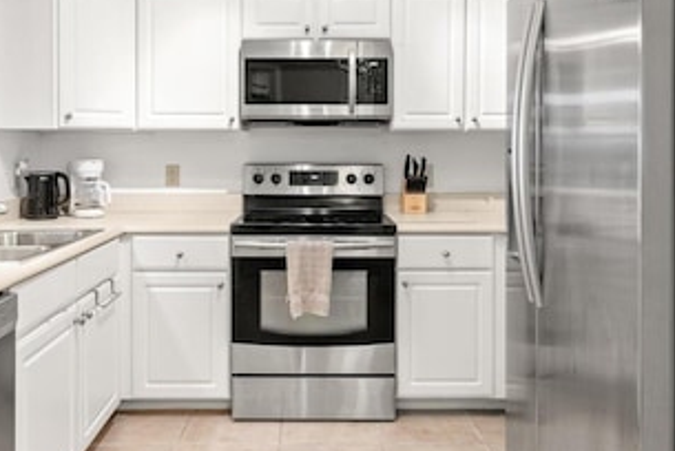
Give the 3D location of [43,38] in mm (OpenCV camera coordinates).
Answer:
(-1378, -878, 2992)

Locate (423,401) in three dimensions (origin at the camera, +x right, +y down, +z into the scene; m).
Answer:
(0.40, 0.80, 3.27)

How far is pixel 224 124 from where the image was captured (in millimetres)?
3329

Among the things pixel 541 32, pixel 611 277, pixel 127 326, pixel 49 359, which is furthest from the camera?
pixel 127 326

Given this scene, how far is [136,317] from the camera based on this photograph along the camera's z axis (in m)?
3.12

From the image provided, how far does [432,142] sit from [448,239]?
2.34ft

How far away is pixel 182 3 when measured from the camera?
3.25 meters

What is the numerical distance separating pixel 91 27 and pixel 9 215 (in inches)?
39.2

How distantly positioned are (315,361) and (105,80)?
169 cm

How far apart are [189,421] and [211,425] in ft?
0.41

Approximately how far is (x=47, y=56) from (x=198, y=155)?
0.94 meters

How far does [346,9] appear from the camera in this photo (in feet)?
10.7

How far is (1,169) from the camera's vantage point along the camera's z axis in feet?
10.4

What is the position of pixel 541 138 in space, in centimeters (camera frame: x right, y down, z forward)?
(56, -25, 184)

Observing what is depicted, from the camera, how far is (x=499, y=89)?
3.32 m

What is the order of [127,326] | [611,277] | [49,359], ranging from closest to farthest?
[611,277] → [49,359] → [127,326]

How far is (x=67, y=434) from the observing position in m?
2.43

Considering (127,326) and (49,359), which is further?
(127,326)

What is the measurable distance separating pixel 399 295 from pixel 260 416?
836mm

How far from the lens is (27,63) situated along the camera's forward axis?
3.02 m

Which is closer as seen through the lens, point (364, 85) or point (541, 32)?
point (541, 32)

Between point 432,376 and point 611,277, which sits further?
point 432,376

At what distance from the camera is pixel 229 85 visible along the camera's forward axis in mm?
3302
